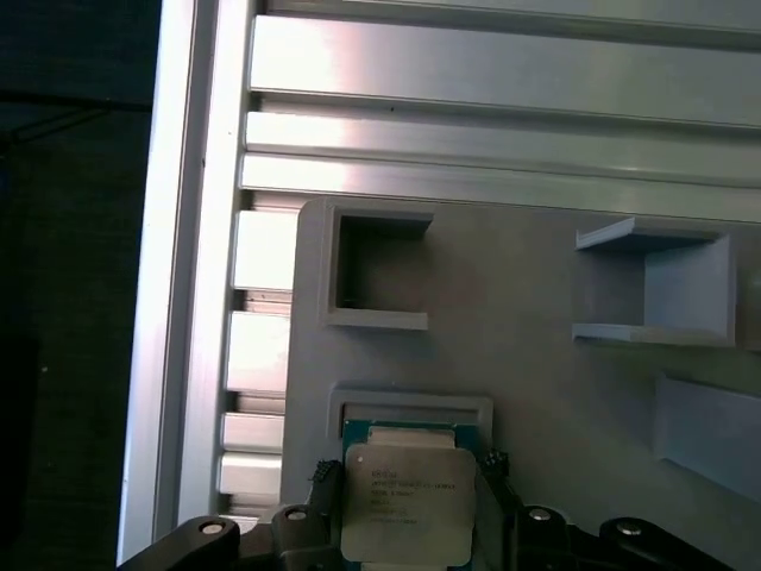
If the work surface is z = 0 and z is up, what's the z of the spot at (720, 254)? Relative to the work surface, the height of the spot at (720, 254) is 0.045 metres.
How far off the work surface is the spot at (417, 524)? Relative to the work surface, the height of the spot at (417, 524) is 0.035 metres.
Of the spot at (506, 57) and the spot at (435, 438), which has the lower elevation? Of the spot at (506, 57) and the spot at (435, 438), the spot at (506, 57) is lower.
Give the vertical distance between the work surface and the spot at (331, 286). Relative to the work surface, the height of the spot at (331, 286) is 0.046 metres.
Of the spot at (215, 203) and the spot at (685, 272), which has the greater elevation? Of the spot at (215, 203) and the spot at (685, 272), the spot at (685, 272) is higher.
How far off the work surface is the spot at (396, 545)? Relative to the work surface, the height of the spot at (396, 545) is 0.035 metres.
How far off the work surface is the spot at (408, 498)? The spot at (408, 498) is 0.035 metres above the work surface.
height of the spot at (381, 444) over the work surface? The spot at (381, 444) is 0.033 metres above the work surface.
